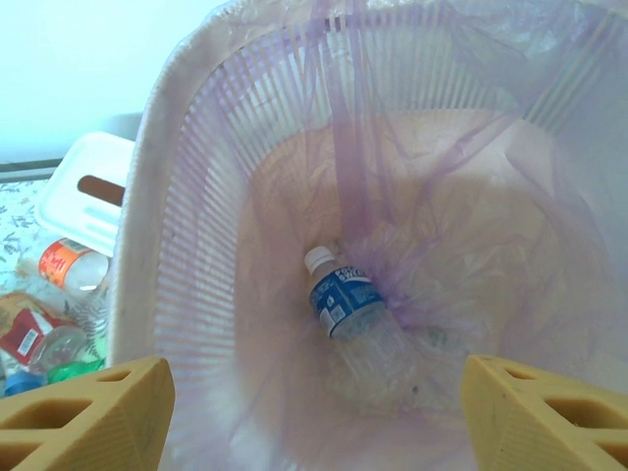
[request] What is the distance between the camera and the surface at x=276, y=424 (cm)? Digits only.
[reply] 25.0
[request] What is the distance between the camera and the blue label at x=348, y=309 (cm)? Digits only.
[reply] 36.3
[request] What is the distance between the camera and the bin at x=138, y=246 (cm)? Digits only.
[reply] 16.1
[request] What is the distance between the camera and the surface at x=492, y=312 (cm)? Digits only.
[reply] 37.0
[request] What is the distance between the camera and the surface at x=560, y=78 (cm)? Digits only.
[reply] 21.3
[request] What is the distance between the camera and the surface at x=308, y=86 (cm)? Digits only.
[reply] 23.6
